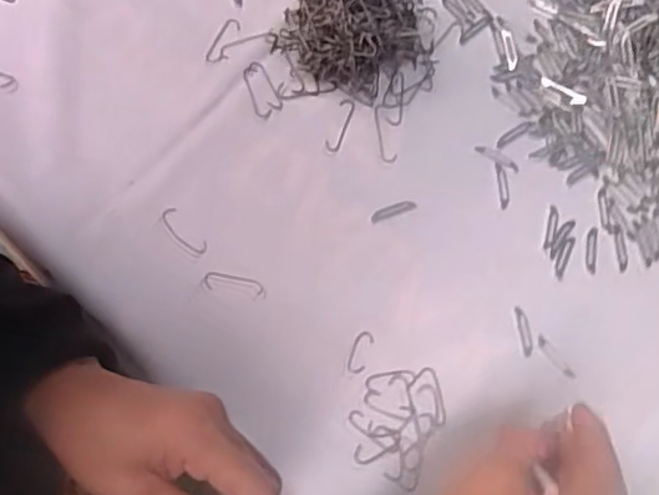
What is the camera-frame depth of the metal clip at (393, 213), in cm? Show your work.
Edges: (370, 219), (415, 202)
Real size across the view: about 3.4 cm
Size in the image = sqrt((415 - 370)^2 + (219 - 202)^2) = 48 px
Focal length: about 700 px
Distance = focal length * real size / size in the image = 700 * 3.4 / 48 = 49.6 cm
